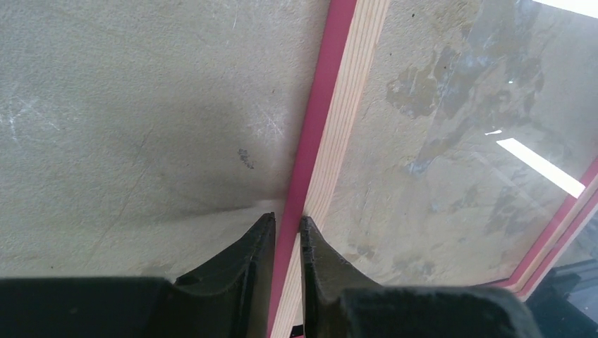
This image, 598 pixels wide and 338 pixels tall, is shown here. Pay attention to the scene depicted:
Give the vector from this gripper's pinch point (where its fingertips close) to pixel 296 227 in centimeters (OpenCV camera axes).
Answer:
(0.4, 0.3, 0.1)

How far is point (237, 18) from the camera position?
11.1 cm

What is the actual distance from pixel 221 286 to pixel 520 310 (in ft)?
0.180

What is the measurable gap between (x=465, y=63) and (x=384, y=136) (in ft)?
0.193

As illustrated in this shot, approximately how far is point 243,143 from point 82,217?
0.242ft

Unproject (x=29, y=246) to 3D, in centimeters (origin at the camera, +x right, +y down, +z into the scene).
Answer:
(-11.3, 3.1, 12.3)

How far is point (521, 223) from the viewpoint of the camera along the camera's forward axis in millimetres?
293

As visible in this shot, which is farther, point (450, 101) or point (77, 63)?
point (450, 101)

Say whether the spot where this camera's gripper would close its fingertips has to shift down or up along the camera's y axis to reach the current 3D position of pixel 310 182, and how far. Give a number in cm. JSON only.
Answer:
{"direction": "up", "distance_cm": 1.9}

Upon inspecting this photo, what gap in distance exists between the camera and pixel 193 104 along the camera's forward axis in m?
0.121

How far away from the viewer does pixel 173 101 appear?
0.384 ft

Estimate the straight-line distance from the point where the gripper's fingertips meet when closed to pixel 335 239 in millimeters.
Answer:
58

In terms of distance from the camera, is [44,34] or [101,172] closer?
[44,34]

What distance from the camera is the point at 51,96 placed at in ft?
0.333

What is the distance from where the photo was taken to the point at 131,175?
0.410 ft

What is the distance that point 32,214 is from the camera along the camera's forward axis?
0.118 meters

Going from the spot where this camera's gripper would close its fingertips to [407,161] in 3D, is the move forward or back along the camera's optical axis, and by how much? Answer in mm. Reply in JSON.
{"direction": "forward", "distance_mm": 37}

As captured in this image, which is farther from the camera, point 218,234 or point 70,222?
point 218,234

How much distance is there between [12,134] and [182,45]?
6.5cm

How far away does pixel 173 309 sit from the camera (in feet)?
0.121

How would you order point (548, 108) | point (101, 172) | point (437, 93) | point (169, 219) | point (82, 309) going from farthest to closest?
point (548, 108), point (437, 93), point (169, 219), point (101, 172), point (82, 309)

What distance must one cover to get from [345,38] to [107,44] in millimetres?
84

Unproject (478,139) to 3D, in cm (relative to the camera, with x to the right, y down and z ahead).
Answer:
(11.7, -2.2, 20.1)

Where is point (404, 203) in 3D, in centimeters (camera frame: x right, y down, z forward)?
(6.8, 2.1, 20.5)

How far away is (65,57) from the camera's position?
3.85 inches

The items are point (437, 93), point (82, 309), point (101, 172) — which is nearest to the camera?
point (82, 309)

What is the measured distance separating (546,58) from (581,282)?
0.496m
